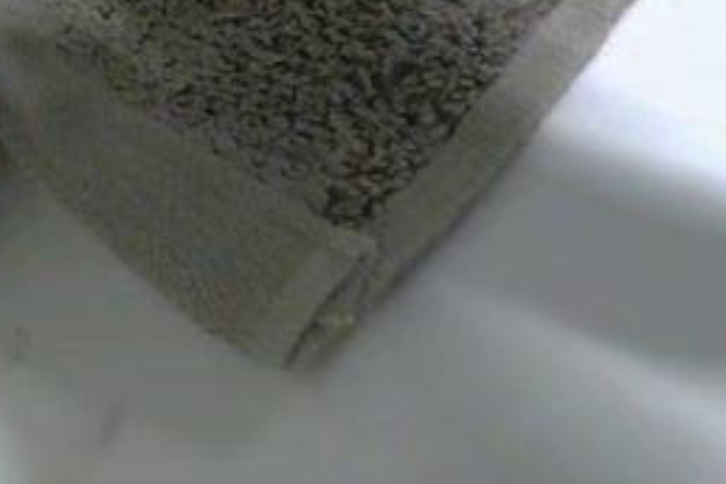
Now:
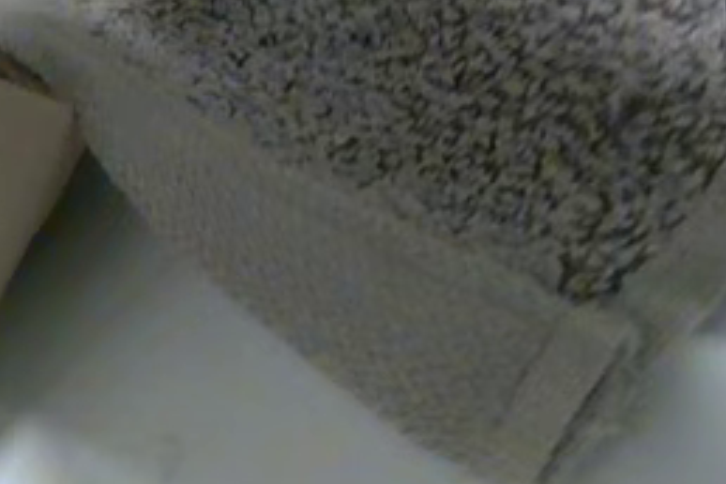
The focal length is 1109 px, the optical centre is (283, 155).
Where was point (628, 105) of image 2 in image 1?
[398, 68]
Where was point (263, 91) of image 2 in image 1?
[121, 41]
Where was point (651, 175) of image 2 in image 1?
[408, 126]
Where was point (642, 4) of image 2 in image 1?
out of view
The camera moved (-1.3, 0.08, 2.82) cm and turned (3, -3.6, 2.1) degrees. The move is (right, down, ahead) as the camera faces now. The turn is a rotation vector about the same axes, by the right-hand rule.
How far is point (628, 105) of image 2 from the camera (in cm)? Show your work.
Same point in image 1: (398, 68)
Lens distortion: small
With the camera's turn undone = (398, 68) rotated by (-3, 3.6, -2.1) degrees = (466, 120)
Parallax in x = 466 − 628 = -162 px
Pixels from centre = 466 − 283 = 183 px
Depth = (focal length × move right − pixels from centre × move ahead) ÷ parallax = (1109 × (-1.3) − 183 × 2.82) ÷ (-162) = (-1441.7 − 516.06) ÷ (-162) = -1957.76 ÷ (-162) = 12.1 cm
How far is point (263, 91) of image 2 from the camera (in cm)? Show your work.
Same point in image 1: (121, 41)
Lens distortion: small
With the camera's turn undone = (121, 41) rotated by (-3, 3.6, -2.1) degrees = (189, 105)
Parallax in x = 189 − 263 = -74 px
Pixels from centre = 189 − 283 = -94 px
Depth = (focal length × move right − pixels from centre × move ahead) ÷ parallax = (1109 × (-1.3) − (-94) × 2.82) ÷ (-74) = (-1441.7 − (-265.08)) ÷ (-74) = -1176.62 ÷ (-74) = 15.9 cm
